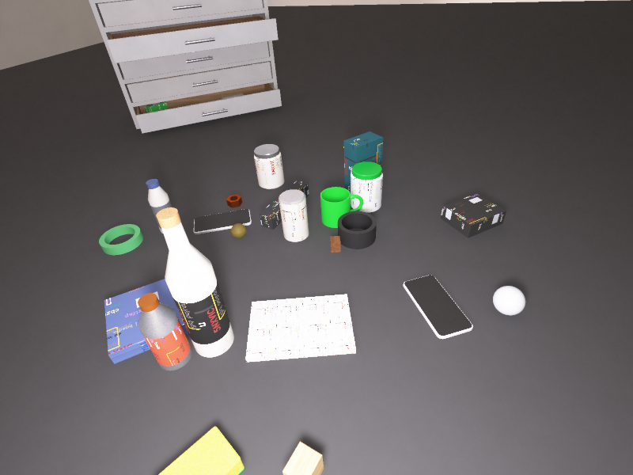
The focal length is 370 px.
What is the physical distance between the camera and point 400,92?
1.831 metres

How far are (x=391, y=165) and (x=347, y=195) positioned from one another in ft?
1.080

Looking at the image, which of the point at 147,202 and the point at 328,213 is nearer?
the point at 328,213

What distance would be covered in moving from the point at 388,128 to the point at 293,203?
0.787m

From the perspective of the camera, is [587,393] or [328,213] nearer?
[587,393]

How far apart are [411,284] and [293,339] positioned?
0.922ft

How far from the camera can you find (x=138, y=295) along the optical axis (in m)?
0.788

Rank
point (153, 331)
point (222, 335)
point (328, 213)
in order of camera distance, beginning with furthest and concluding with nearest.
point (328, 213) > point (222, 335) > point (153, 331)

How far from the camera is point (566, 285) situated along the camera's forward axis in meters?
0.780

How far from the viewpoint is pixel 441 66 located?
2158mm

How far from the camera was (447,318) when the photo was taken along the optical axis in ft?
2.362

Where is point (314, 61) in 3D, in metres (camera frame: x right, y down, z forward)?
(-0.013, -1.155, 2.425)

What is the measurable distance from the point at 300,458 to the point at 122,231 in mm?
788

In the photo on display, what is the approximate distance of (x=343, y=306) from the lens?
0.756 m

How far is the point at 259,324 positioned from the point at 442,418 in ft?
1.194

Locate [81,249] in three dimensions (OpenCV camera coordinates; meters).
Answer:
(-0.620, 0.032, 0.976)

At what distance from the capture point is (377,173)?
96.1 cm

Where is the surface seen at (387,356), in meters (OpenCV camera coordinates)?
(0.129, 0.216, 0.671)

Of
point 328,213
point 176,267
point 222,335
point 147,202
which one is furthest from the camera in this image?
point 147,202

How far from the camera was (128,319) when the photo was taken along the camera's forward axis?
737 mm

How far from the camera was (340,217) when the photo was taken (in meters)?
0.940

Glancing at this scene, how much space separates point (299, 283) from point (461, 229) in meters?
0.434
